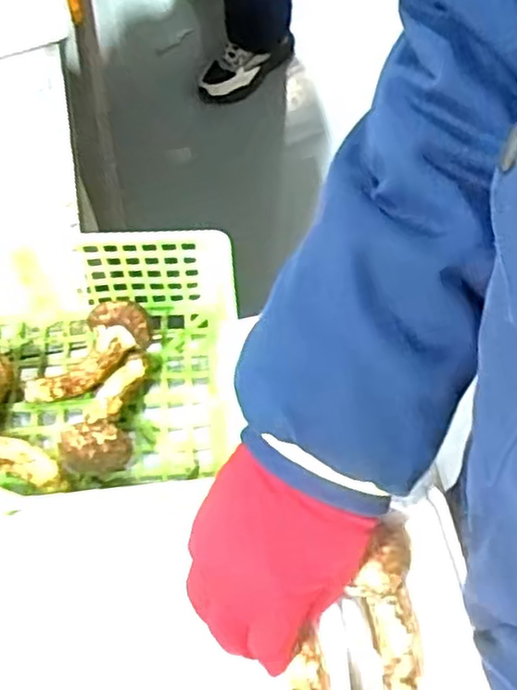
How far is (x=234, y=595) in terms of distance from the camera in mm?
351

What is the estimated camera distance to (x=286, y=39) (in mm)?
1673

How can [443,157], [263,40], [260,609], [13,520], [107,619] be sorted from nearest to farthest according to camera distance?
[443,157]
[260,609]
[13,520]
[107,619]
[263,40]

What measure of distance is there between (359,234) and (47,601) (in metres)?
0.363

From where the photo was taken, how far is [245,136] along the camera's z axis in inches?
66.80

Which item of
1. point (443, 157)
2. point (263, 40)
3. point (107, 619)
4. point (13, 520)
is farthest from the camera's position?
point (263, 40)

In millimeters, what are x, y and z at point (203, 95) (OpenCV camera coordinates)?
(-129, -585, 1678)

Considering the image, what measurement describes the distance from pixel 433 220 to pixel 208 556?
0.195m

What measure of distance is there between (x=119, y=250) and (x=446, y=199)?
0.309 meters

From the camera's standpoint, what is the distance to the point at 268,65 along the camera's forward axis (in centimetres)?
167.1

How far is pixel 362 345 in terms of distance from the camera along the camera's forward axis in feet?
0.989

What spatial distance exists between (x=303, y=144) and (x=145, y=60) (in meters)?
0.421

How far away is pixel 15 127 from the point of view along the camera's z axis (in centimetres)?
71.4

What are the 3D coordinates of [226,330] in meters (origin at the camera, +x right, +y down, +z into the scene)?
(-0.026, -0.012, 0.589)

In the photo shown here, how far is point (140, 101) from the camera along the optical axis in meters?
1.649

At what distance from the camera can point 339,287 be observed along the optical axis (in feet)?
1.005

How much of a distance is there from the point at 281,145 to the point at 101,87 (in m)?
0.435

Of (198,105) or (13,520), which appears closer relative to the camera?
(13,520)

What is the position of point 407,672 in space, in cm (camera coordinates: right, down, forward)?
(8.0, 17.7, 38.4)

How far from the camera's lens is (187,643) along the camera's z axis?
528 millimetres

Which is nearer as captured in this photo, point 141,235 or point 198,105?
point 141,235

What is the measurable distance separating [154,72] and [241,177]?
0.318 meters
